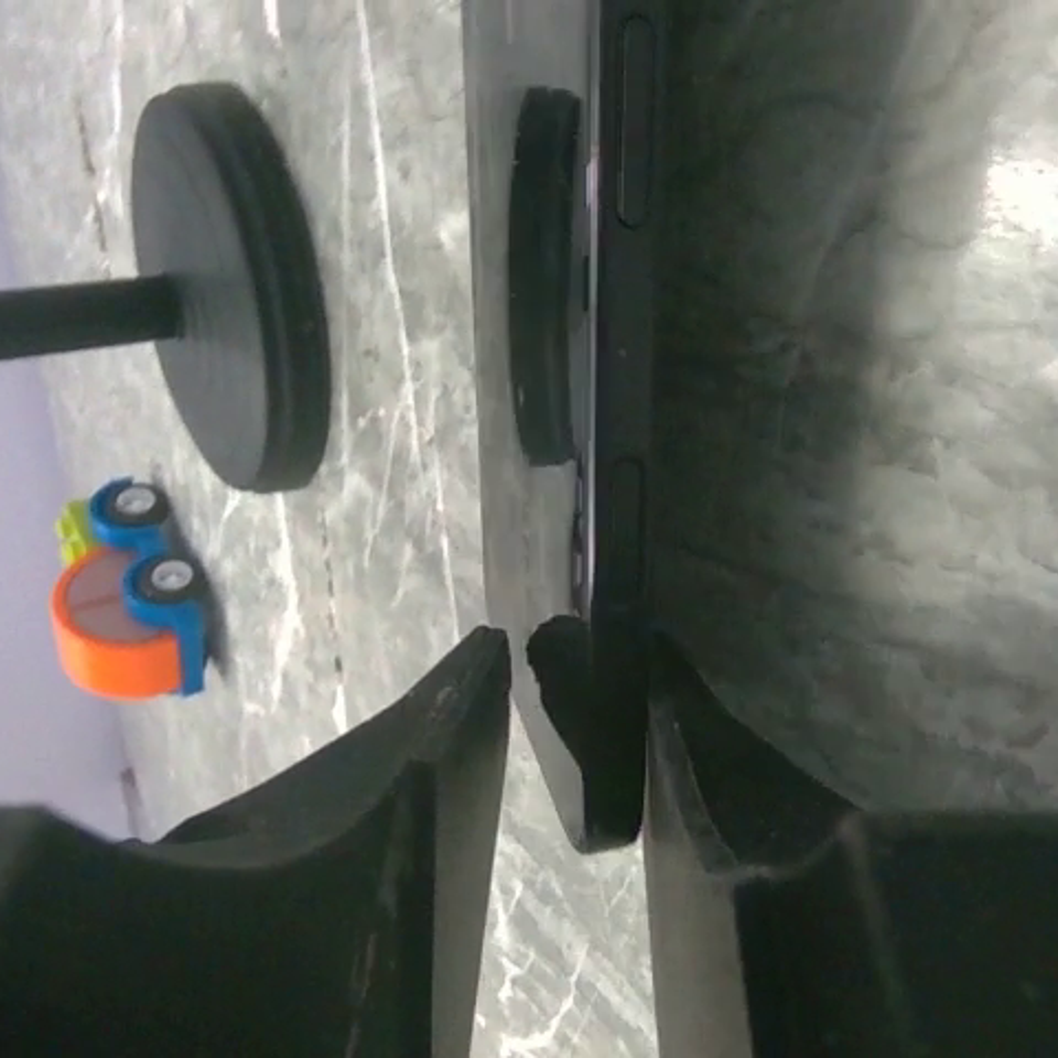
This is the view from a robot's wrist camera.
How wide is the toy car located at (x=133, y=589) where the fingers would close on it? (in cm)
6.3 centimeters wide.
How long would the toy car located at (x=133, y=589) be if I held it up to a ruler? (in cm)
Probably 9.8 centimeters.
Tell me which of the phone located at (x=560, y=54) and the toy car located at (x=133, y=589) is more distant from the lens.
My answer is the toy car.
